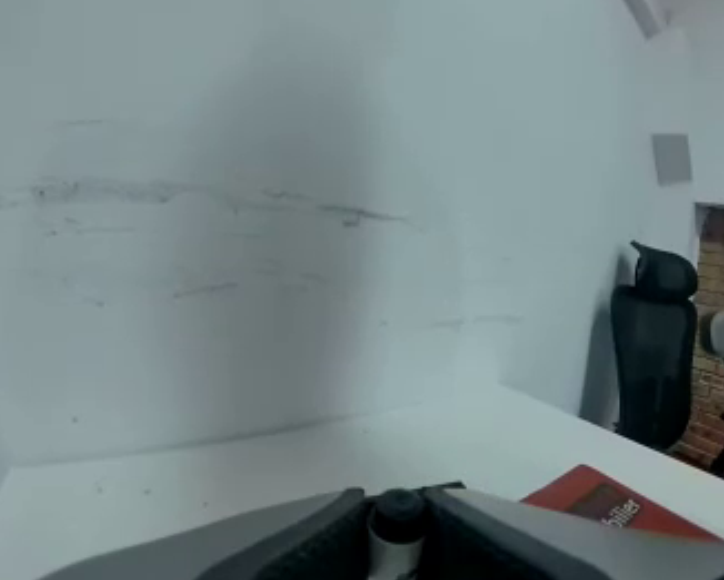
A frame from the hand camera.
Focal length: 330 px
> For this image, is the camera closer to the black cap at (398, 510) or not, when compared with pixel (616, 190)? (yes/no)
Yes
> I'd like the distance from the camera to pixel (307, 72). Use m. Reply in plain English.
Maybe 0.37 m.
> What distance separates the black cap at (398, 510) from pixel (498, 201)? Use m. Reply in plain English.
Around 0.58 m.
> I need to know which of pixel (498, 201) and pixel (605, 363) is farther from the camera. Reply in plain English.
My answer is pixel (605, 363).
